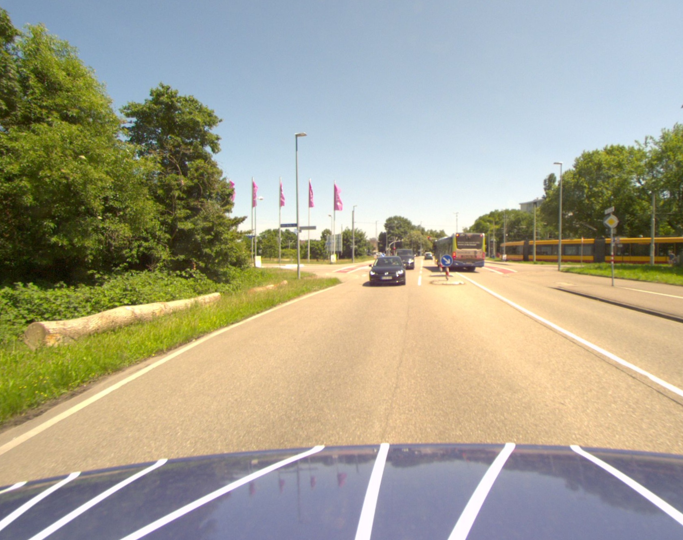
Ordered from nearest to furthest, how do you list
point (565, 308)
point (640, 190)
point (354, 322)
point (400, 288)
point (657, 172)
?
1. point (354, 322)
2. point (565, 308)
3. point (400, 288)
4. point (657, 172)
5. point (640, 190)

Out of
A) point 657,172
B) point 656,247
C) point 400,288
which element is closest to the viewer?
point 400,288

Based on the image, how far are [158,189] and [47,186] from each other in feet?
25.4

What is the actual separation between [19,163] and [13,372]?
5715 millimetres

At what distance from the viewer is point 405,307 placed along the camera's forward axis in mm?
11193

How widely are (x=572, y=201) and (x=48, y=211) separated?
65732 mm

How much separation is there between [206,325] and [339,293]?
27.8ft

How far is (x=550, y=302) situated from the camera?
11.8 m

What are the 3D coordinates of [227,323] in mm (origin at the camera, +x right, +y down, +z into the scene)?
(-2513, 1210, 8896)

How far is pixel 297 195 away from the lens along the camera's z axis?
21.0m

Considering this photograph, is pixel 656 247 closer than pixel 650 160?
Yes

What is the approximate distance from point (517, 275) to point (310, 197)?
34519mm

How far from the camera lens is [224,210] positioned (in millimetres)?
18583

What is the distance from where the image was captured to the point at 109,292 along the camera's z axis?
11.0 meters

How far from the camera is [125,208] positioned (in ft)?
41.7

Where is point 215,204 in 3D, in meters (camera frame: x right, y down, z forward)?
(-5.89, -3.17, 18.65)

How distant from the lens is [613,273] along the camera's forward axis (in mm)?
19476

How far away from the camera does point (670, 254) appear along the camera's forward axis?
3694 cm

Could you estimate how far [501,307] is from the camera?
34.0 ft

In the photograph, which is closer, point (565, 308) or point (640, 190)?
point (565, 308)

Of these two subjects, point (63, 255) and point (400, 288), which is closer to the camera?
point (63, 255)

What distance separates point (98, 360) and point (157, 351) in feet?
3.92

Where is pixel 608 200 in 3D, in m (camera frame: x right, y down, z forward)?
(41.21, -10.57, 51.97)
